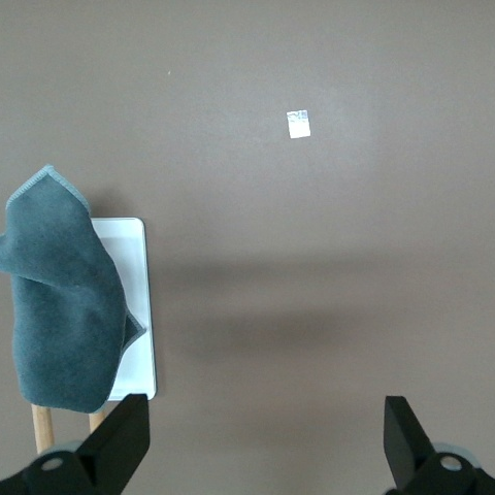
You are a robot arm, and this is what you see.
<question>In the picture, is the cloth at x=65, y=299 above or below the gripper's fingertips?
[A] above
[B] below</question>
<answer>A</answer>
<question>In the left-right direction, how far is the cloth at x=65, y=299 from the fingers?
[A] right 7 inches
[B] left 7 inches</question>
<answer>B</answer>
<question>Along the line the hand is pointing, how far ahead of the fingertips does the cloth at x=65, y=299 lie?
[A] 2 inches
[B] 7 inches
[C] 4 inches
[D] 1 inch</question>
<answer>B</answer>
